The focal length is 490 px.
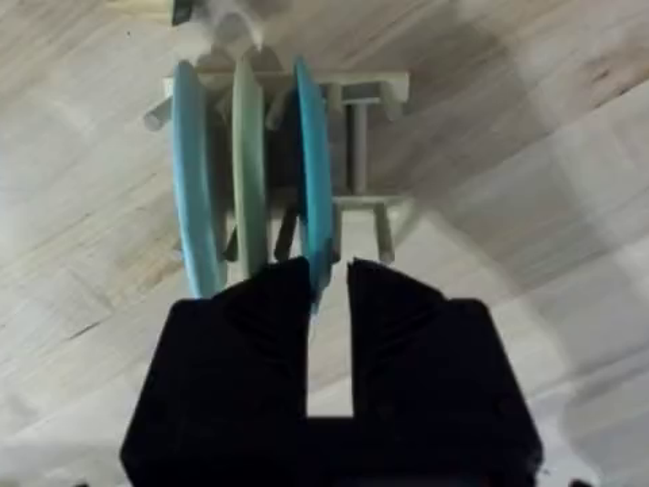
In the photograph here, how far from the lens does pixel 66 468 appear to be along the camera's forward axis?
42.5 cm

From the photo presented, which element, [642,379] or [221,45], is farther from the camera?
[642,379]

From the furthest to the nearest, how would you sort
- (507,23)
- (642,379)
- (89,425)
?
(89,425)
(642,379)
(507,23)

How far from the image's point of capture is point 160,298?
33.6 cm

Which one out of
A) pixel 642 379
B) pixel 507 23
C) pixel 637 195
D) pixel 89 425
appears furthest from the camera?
pixel 89 425

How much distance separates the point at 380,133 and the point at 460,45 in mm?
60

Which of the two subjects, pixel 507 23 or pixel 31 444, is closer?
pixel 507 23

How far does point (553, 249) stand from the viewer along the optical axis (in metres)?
0.307

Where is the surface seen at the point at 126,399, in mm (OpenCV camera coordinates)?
(-153, 121, 383)

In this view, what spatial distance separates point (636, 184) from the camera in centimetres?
28.4

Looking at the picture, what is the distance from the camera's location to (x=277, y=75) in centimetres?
25.2

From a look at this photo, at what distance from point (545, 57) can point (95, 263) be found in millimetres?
295

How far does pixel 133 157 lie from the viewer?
0.290 metres

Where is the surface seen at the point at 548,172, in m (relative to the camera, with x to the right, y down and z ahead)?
(0.129, -0.041, 0.283)

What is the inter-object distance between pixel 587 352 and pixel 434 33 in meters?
0.241

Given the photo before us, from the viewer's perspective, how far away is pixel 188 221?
0.204m

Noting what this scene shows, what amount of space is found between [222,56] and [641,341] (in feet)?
1.071

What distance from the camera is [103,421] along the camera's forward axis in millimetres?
396

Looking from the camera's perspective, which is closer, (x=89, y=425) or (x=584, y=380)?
(x=584, y=380)

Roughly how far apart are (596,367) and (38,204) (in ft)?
1.274

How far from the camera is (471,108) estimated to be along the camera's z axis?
0.268m

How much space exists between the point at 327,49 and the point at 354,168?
0.212ft

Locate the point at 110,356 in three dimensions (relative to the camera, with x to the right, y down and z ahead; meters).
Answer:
(-0.156, 0.083, 0.363)
